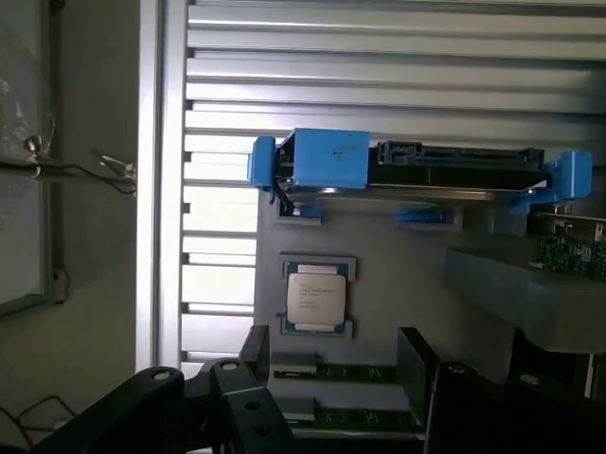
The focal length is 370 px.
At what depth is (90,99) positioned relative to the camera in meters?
1.094

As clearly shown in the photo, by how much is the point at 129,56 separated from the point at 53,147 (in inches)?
13.90

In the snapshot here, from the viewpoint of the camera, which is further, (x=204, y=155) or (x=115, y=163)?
(x=115, y=163)

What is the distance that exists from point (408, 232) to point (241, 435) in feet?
0.766

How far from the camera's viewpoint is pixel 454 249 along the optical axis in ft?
0.910

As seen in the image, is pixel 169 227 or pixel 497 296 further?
pixel 169 227

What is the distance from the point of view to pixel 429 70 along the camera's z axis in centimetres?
28.2

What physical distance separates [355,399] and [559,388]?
8.59 inches

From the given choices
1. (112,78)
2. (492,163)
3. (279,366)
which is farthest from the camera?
(112,78)

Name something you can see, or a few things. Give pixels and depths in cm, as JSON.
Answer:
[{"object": "grey tray", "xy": [379, 256], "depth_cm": 28.3}, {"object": "grey holder", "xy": [388, 304], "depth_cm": 28.5}, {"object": "hard drive", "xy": [445, 167], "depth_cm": 13.3}, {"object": "cpu", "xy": [317, 295], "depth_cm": 27.2}]

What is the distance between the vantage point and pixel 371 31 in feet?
0.924

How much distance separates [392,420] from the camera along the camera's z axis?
0.917 feet

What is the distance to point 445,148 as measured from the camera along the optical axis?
0.135m

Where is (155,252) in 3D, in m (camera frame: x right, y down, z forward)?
(-0.117, 0.016, 0.296)

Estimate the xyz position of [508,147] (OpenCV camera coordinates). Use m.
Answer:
(0.159, -0.065, 0.284)

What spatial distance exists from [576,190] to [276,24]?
0.244 metres

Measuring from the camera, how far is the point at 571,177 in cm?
12.4

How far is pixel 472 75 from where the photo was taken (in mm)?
281
